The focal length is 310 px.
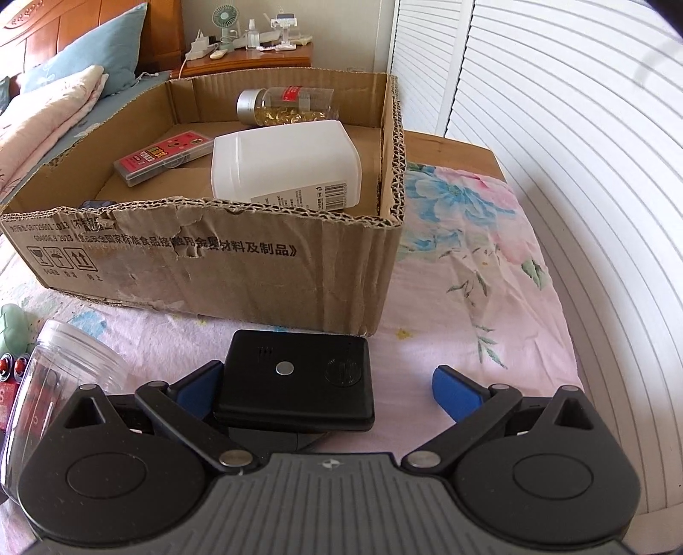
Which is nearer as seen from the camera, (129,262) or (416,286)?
(129,262)

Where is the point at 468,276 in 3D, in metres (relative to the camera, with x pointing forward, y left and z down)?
(0.192, -0.088, -0.010)

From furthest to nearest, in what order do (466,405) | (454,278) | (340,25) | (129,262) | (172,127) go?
1. (340,25)
2. (172,127)
3. (454,278)
4. (129,262)
5. (466,405)

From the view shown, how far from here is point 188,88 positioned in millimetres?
274

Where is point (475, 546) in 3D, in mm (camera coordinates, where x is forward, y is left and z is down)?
(33, -22, 39)

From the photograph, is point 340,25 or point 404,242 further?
point 340,25

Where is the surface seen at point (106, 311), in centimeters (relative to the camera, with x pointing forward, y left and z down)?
(17.0, 14.6, 1.2)

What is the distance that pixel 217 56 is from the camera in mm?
818

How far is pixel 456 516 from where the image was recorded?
0.134 ft

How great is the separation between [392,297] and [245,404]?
10.5 centimetres

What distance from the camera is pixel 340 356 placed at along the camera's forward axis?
134 mm

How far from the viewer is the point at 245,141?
0.568ft

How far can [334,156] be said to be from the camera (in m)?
0.168

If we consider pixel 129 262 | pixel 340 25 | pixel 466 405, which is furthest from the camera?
pixel 340 25

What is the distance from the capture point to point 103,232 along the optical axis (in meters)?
0.118

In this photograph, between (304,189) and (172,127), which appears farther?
(172,127)

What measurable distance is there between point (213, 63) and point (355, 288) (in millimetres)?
1081

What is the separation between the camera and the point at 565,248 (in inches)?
12.05

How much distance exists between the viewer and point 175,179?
224 millimetres

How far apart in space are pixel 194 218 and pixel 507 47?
53.1 cm

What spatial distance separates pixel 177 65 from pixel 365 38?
78.6cm

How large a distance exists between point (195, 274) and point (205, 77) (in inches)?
10.74

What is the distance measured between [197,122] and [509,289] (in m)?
0.361
